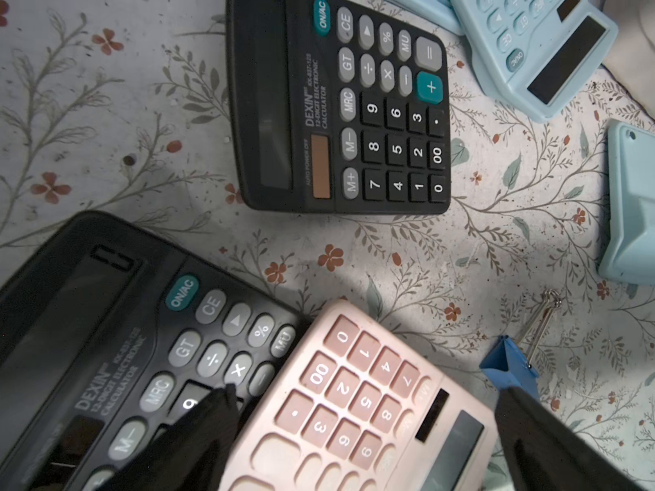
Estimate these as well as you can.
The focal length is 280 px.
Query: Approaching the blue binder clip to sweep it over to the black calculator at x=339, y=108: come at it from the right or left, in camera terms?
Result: Right.
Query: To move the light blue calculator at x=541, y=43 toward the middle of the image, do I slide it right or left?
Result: Left.
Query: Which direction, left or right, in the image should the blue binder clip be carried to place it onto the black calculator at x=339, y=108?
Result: Left.
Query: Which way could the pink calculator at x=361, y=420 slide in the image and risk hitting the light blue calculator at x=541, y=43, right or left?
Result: Right.
